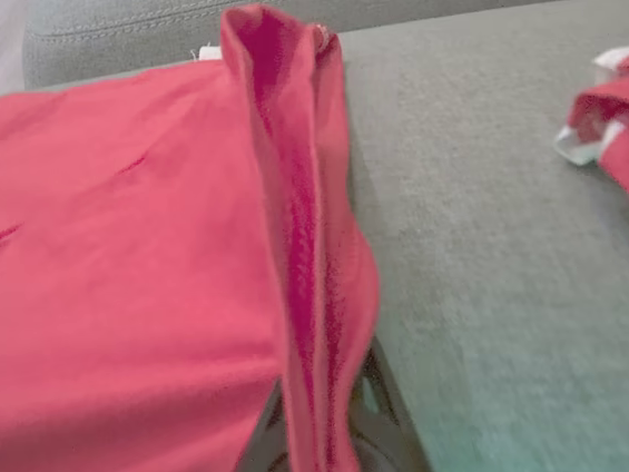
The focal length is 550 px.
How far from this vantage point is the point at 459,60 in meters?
0.23

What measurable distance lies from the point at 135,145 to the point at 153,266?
0.07m

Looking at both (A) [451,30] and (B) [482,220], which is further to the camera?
(A) [451,30]

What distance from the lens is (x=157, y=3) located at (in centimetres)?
42.4

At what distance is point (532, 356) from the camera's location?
0.390 ft

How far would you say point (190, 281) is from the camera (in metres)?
0.14

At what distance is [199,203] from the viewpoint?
0.16 m

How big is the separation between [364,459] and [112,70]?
420mm

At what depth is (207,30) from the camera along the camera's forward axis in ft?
1.38

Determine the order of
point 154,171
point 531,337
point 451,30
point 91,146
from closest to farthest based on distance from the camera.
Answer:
point 531,337
point 154,171
point 91,146
point 451,30

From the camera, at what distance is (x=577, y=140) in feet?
0.51

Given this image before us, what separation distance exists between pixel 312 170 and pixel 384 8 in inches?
12.17

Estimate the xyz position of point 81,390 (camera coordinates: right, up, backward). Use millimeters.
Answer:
(-50, -33, -115)

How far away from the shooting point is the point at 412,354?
124 millimetres

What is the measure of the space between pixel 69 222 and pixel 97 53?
303 millimetres

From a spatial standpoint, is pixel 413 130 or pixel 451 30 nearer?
pixel 413 130

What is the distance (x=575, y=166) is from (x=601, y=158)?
0.02 metres

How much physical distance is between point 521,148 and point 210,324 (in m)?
0.11

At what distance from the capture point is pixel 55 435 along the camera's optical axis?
0.361ft

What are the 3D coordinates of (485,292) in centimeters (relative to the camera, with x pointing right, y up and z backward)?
(4.2, -1.4, -13.4)

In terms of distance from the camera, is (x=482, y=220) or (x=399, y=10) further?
(x=399, y=10)

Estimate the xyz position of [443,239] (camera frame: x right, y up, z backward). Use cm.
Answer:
(3.5, -0.1, -14.8)

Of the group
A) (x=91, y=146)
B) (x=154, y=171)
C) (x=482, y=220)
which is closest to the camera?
(x=482, y=220)
